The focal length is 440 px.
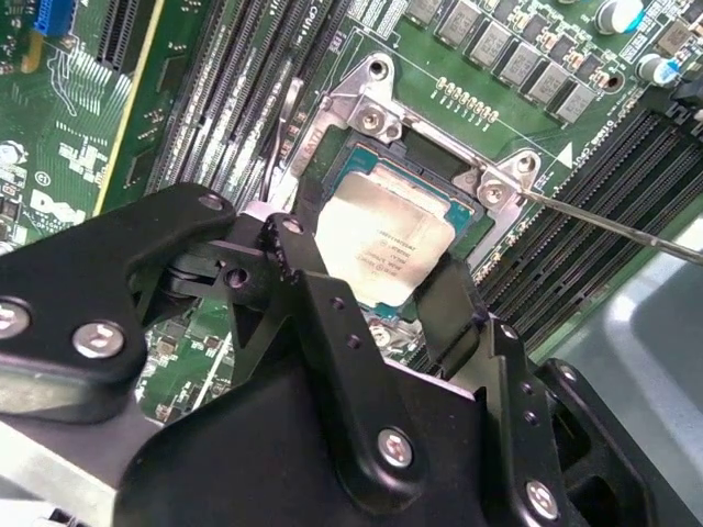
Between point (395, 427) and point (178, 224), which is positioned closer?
point (395, 427)

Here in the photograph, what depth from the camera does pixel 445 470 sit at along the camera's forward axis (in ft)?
0.24

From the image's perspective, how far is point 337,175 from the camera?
0.14 meters

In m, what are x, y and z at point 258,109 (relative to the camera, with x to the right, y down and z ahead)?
(-0.028, -0.047, 0.134)

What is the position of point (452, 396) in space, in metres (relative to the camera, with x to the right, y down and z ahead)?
(0.022, 0.029, 0.092)

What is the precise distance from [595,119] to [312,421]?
125 millimetres

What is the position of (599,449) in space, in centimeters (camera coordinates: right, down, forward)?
(5.5, 4.2, 9.6)

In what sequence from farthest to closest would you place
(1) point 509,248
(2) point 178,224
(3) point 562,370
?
(1) point 509,248
(3) point 562,370
(2) point 178,224

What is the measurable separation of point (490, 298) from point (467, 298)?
0.04 metres

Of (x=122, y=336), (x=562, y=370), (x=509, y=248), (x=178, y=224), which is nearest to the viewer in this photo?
(x=122, y=336)

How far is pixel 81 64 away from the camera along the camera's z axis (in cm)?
13.1

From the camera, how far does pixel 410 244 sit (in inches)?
5.80

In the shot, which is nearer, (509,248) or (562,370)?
(562,370)

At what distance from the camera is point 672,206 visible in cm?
14.4

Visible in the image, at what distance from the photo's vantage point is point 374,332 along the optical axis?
0.17 metres

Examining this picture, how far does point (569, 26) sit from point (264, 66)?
8.8cm

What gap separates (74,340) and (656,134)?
0.522 feet

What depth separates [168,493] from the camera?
51 mm

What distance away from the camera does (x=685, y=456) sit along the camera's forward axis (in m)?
0.12

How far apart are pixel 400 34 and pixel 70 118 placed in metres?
0.11

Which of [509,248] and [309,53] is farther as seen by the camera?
[509,248]

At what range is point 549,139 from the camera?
13.7cm

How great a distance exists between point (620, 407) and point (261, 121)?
0.15 m
